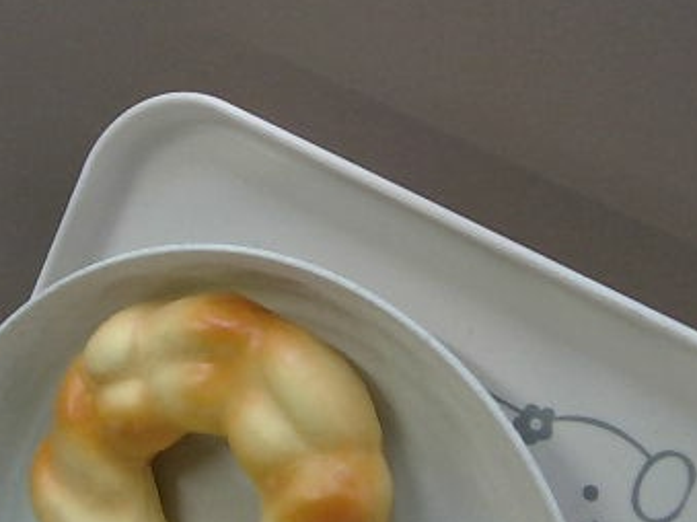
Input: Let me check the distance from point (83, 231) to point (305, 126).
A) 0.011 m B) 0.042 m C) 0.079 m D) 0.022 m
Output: C)
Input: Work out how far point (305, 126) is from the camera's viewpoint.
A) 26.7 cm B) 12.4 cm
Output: A)
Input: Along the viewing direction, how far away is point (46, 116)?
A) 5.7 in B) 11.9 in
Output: B)
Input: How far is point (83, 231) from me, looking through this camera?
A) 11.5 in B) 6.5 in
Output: A)
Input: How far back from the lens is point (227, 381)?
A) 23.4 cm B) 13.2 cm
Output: A)
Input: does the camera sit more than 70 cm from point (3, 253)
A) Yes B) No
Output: B)
